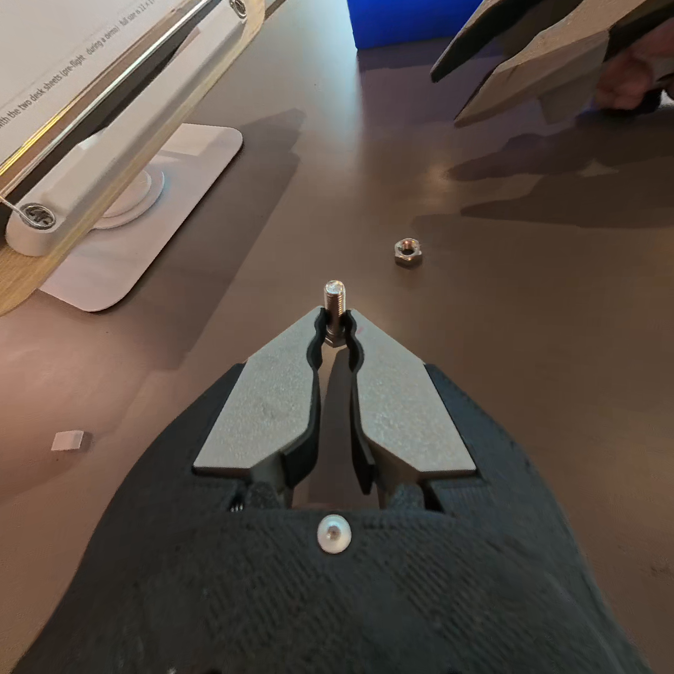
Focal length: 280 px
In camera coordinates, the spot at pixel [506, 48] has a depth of 6.8 inches.
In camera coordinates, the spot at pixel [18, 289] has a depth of 5.5 inches.
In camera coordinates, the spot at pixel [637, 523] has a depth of 4.6 inches.
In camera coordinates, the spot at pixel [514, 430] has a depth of 5.5 inches.
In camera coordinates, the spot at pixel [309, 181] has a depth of 9.6 inches.
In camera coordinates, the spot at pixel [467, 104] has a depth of 6.2 inches.
